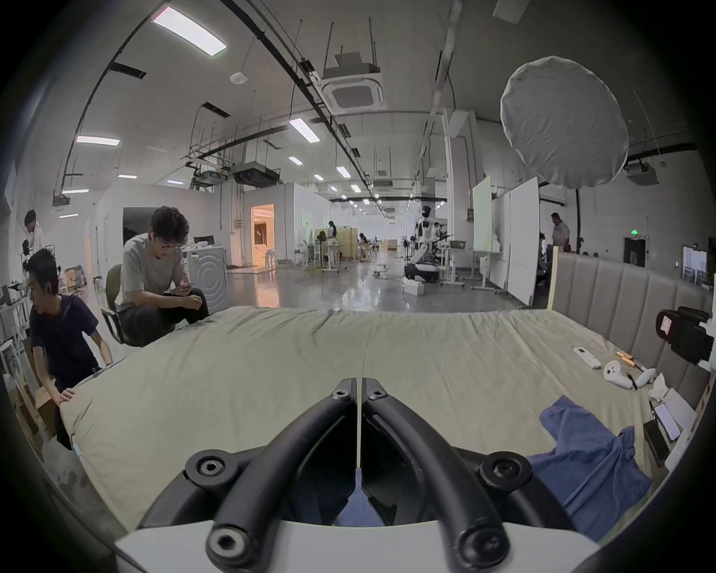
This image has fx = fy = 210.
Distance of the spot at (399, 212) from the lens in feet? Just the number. 22.2
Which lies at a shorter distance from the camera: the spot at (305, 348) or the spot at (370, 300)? spot at (305, 348)
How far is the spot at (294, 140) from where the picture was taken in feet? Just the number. 18.6
